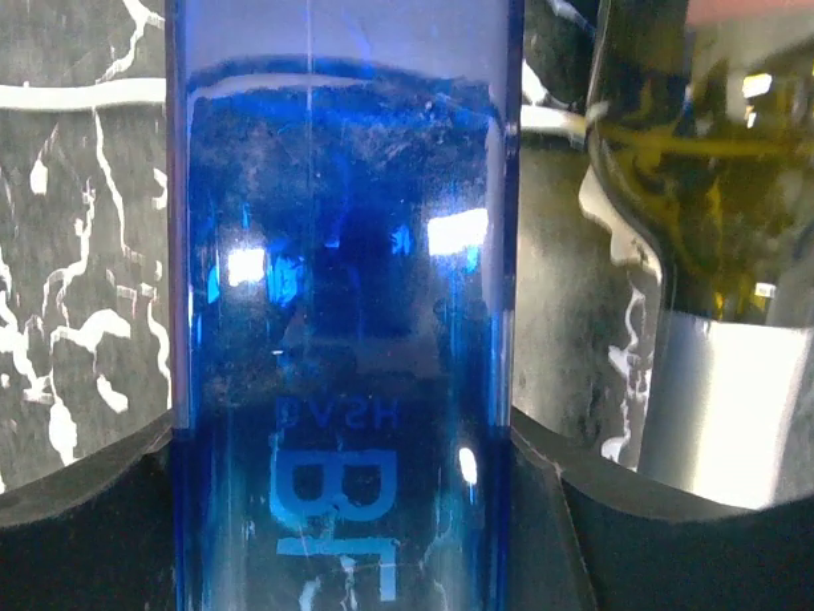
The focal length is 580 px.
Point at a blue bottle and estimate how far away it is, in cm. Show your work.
Pixel: (344, 105)
Edges: (174, 318), (511, 318)
Size in the image = 511 - 174 = 337 px
Physical size ≈ 5.9 cm
Depth = focal length · physical size / size in the image = 580 · 5.9 / 337 = 10.2 cm
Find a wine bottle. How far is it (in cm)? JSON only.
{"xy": [750, 93], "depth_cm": 10.5}
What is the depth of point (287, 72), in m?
0.10
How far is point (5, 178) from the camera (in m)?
0.17
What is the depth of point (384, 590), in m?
0.10
